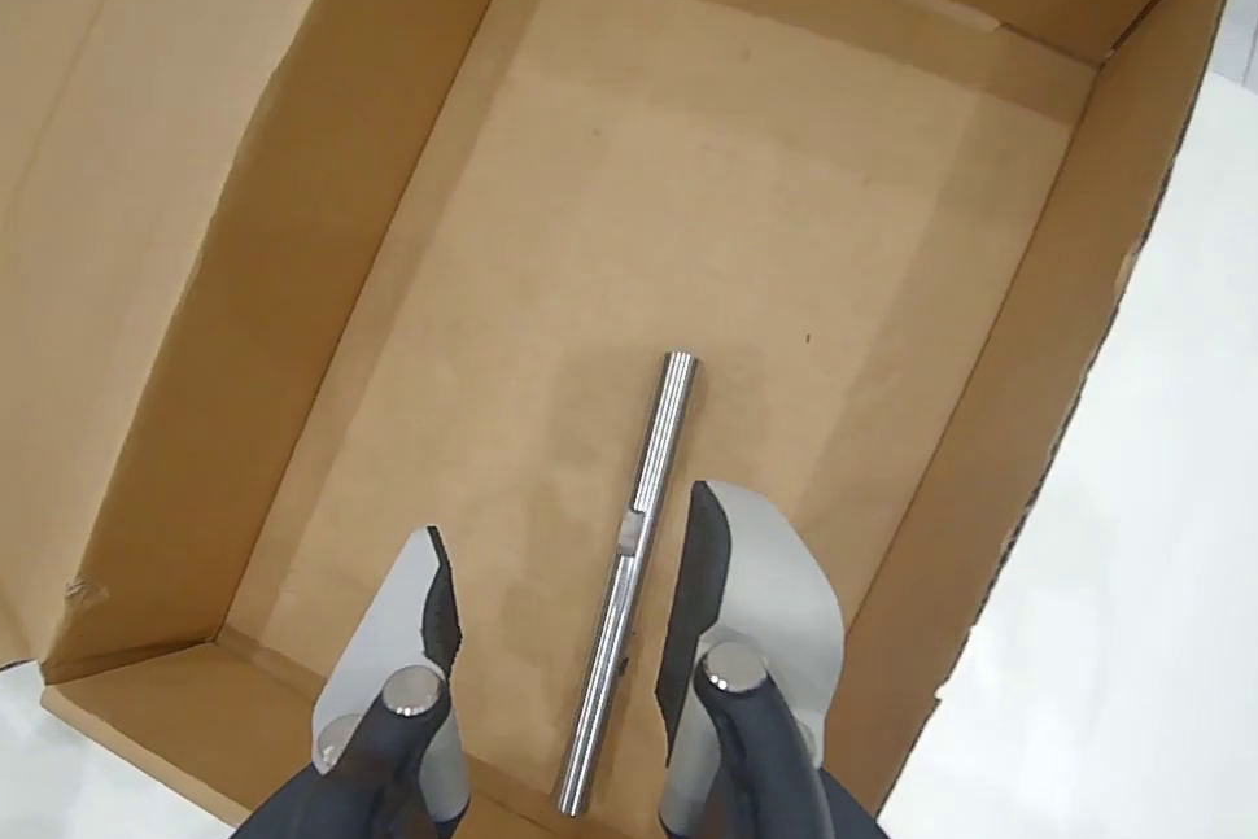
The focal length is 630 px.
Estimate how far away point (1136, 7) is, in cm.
16.3
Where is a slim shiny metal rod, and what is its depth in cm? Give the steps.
Position in the image: (632, 567)
Endpoints: (569, 816), (681, 352)
Size in the image = √((681 - 569)² + (816 - 352)²) = 477 px
Real size ≈ 15.1 cm
Depth = focal length · real size / size in the image = 630 · 15.1 / 477 = 19.9 cm
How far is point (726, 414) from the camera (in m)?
0.210
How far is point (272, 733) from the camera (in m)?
0.196
